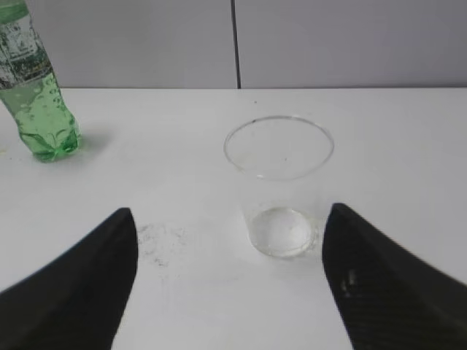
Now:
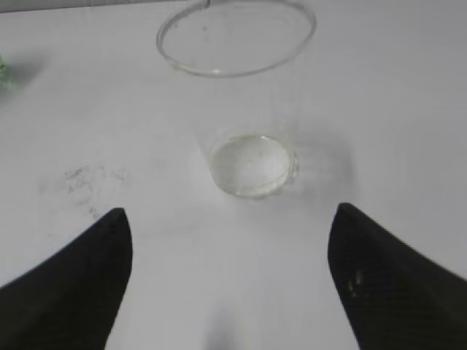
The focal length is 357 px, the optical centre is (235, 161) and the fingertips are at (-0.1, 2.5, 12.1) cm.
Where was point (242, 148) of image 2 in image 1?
[275, 217]
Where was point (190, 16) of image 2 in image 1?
[246, 128]
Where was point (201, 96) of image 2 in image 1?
[251, 185]
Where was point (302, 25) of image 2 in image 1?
[324, 141]
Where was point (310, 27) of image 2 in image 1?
[330, 147]
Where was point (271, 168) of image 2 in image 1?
[297, 235]
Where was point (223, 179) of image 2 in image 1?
[259, 242]
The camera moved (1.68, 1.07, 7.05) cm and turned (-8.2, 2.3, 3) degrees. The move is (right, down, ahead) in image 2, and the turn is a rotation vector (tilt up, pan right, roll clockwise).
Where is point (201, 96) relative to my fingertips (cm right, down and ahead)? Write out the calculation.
Match in image 1: (251, 185)
Lens distortion: small
Corrected for the turn = (251, 185) rotated by (8.2, -2.3, -3) degrees = (237, 133)
Parallax in y = 133 - 96 = 37 px
Pixels from centre = 133 - 161 = -28 px
Depth = (focal length * move down - pixels from centre * move ahead) / parallax = (357 * 1.07 - (-28) * 7.05) / 37 = (381.99 - (-197.4)) / 37 = 579.39 / 37 = 15.7 cm
Right of the camera = (x - centre x) * depth / focal length = (201 - 235) * 15.7 / 357 = -1.5 cm
Down from the camera = (y - centre y) * depth / focal length = (96 - 161) * 15.7 / 357 = -2.9 cm
From the fingertips = (right, down, depth) - fingertips = (-1.5, -2.9, 15.7) - (-0.1, 2.5, 12.1) = (-1.4, -5.4, 3.6) cm
Between the fingers? no
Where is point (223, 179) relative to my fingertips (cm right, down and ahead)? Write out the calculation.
Match in image 1: (259, 242)
Lens distortion: small
Corrected for the turn = (259, 242) rotated by (8.2, -2.3, -3) degrees = (247, 189)
Parallax in x = 247 - 223 = 24 px
Pixels from centre = 247 - 235 = 12 px
Depth = (focal length * move right - pixels from centre * move ahead) / parallax = (357 * 1.68 - 12 * 7.05) / 24 = (599.76 - 84.6) / 24 = 515.16 / 24 = 21.5 cm
Right of the camera = (x - centre x) * depth / focal length = (223 - 235) * 21.5 / 357 = -0.7 cm
Down from the camera = (y - centre y) * depth / focal length = (179 - 161) * 21.5 / 357 = 1.1 cm
From the fingertips = (right, down, depth) - fingertips = (-0.7, 1.1, 21.5) - (-0.1, 2.5, 12.1) = (-0.6, -1.4, 9.4) cm
Between the fingers? no
